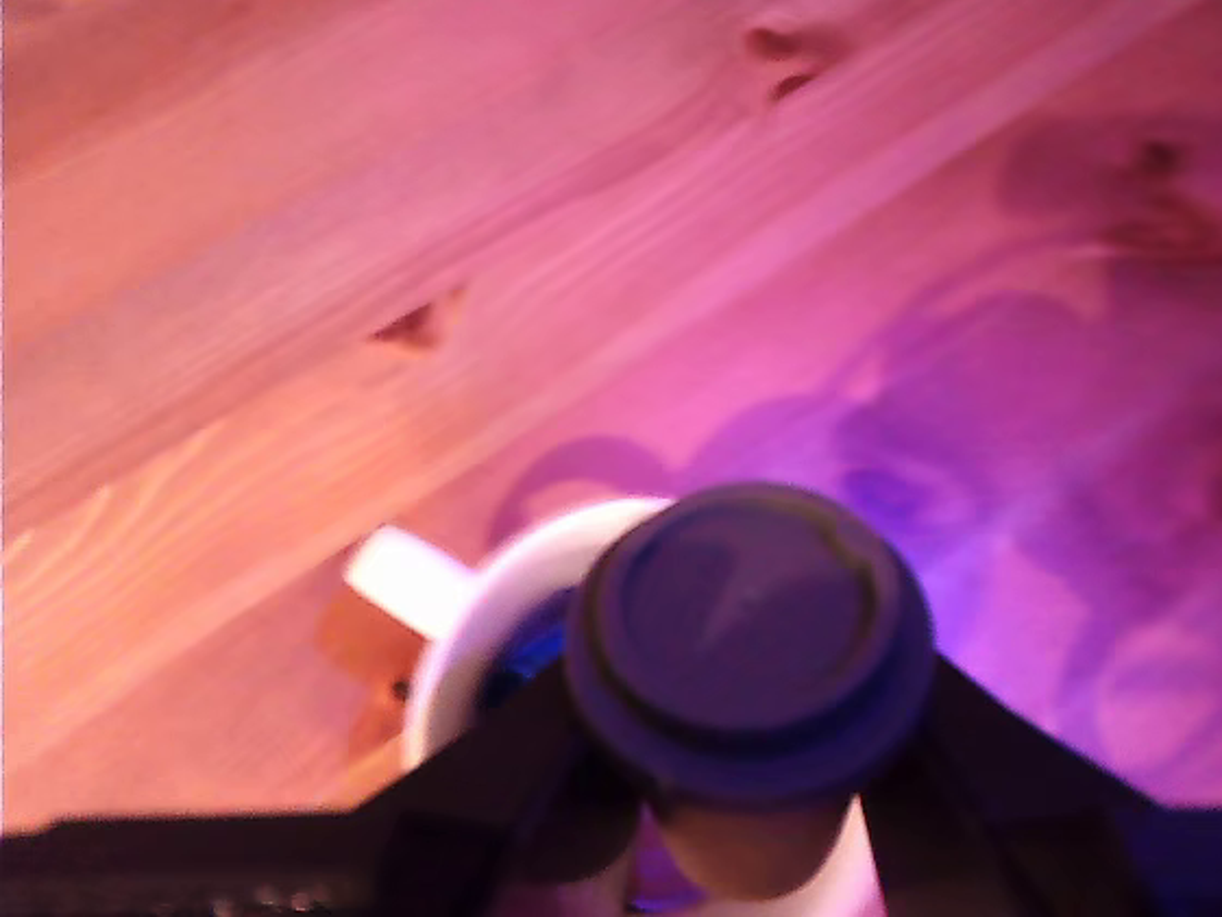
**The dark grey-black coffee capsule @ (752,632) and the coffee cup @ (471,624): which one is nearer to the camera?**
dark grey-black coffee capsule

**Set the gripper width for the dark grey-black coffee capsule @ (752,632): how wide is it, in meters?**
0.031

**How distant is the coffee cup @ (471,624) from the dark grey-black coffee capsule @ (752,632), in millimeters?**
98

